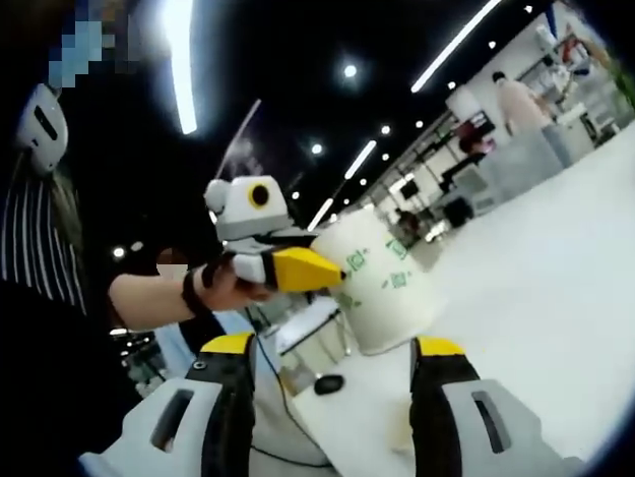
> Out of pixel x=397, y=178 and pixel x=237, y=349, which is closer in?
Pixel x=237, y=349.
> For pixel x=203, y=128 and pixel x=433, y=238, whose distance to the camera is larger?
Pixel x=433, y=238.
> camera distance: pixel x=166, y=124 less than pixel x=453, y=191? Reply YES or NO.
YES.
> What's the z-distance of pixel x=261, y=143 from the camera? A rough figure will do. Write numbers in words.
Sixty-six centimetres.
